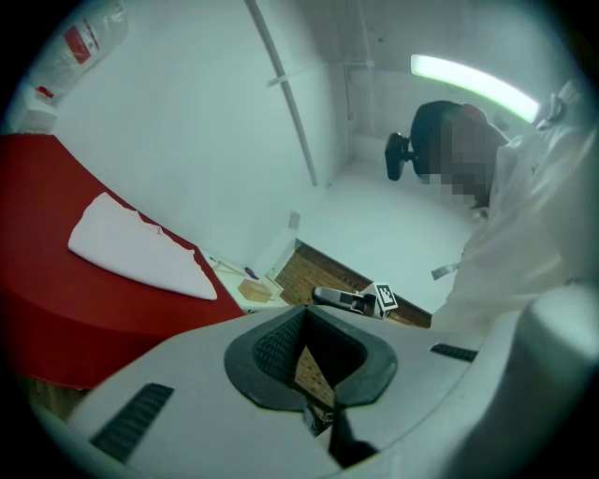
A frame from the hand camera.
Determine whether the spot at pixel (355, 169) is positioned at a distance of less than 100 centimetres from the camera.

no

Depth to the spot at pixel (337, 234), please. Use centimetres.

around 161.9 centimetres

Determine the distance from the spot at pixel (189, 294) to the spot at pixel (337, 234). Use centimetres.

around 146.9 centimetres

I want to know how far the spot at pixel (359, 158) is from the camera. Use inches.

around 83.0 inches

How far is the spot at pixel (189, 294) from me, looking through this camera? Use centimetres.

around 42.5 centimetres

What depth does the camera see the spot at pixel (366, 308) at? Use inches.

around 10.1 inches

